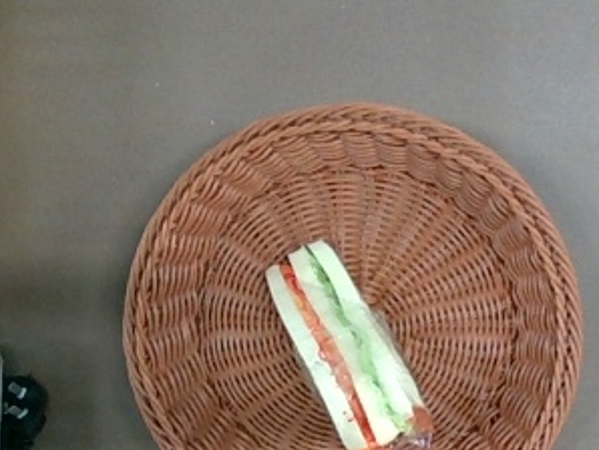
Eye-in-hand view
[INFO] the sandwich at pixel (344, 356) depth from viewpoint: 44.9 cm
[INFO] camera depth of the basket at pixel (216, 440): 53.2 cm
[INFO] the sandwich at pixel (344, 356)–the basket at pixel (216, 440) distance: 13.9 cm
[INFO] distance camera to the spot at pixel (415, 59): 52.6 cm
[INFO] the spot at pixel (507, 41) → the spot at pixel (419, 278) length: 16.5 cm
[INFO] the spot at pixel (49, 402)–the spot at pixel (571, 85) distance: 43.2 cm
